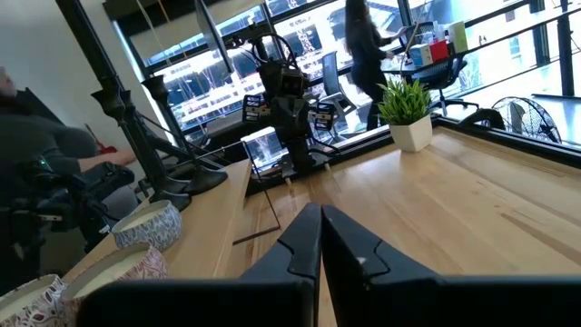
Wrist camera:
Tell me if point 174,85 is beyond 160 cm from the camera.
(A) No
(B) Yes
B
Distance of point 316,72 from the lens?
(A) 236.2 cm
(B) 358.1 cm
B
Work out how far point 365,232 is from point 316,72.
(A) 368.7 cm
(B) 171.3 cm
A
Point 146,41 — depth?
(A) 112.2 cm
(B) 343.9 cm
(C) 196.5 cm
B
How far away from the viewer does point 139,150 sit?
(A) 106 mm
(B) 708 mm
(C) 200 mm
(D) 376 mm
B
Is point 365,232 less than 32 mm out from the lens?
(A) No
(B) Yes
A
